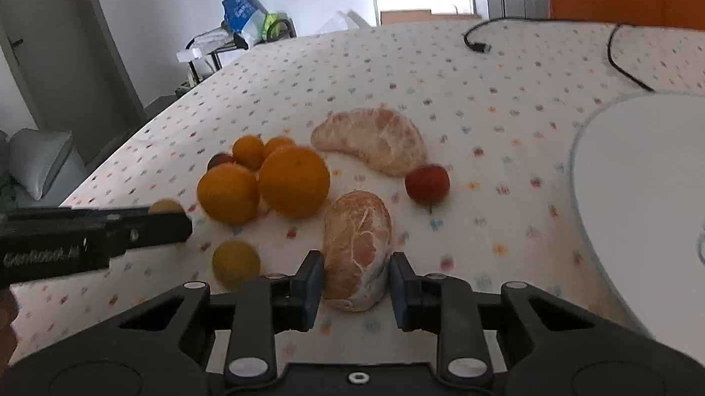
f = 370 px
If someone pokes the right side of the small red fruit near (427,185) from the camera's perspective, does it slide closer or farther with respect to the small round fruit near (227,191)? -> closer
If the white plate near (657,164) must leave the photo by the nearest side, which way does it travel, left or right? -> right
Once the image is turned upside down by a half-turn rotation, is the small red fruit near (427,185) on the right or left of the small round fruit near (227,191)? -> left
